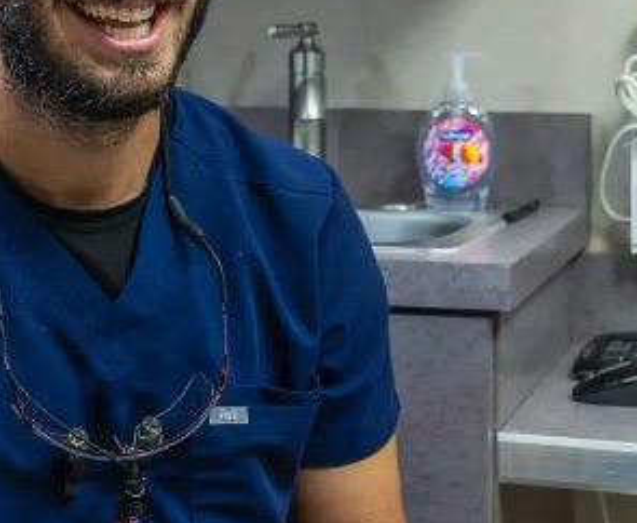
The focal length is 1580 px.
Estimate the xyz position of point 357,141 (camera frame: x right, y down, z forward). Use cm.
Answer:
(5, -16, 205)

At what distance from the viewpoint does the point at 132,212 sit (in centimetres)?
127

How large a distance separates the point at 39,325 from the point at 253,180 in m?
0.24

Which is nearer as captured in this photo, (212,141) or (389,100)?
(212,141)

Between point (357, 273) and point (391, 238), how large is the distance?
57cm

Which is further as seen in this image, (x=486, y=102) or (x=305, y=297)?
(x=486, y=102)

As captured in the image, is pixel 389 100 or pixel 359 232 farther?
pixel 389 100

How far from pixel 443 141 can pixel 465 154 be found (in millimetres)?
31

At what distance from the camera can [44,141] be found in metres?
1.24

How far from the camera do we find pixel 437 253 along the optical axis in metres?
1.55

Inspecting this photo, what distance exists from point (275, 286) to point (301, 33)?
0.72 meters

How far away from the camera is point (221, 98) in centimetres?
211

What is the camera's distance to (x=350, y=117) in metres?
2.04

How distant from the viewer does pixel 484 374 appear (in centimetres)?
151

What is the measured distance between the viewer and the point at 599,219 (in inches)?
77.7

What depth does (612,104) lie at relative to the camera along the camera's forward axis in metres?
1.95

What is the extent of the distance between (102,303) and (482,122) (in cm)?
81

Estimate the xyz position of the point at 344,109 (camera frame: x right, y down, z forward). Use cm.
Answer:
(3, -20, 205)

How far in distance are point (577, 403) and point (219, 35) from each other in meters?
0.76

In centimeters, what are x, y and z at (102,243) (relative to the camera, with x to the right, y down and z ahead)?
(-17, -1, 125)

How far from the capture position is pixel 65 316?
1.21m
